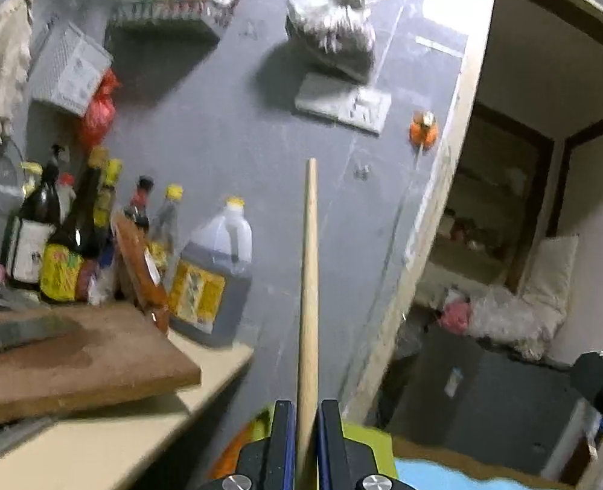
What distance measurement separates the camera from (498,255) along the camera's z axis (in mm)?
1856

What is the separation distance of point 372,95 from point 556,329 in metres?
1.29

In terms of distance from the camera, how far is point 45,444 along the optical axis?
21.1 centimetres

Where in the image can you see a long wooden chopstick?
(307, 284)

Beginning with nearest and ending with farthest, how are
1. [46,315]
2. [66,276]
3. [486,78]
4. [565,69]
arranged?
[46,315], [66,276], [565,69], [486,78]

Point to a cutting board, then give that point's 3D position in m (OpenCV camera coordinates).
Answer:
(46, 369), at (-0.245, 0.105, 0.278)

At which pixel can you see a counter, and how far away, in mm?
[16, 489], 152 mm

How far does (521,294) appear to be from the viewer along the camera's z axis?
166.2 centimetres

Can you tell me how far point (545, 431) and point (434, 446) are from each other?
0.42 m

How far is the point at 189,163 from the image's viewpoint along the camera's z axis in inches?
27.80

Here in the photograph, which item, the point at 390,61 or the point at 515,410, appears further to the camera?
the point at 515,410

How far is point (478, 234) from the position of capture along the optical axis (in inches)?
74.14

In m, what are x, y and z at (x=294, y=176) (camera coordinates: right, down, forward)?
(-0.012, -0.128, 0.683)

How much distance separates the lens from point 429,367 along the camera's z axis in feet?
4.23

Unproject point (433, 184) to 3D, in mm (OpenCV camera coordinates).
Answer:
(248, -122, 669)

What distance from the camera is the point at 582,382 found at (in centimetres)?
11.4

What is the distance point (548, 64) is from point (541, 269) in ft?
3.38

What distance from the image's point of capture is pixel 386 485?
69 mm

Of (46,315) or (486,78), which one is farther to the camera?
(486,78)

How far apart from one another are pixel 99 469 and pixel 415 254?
0.60 meters
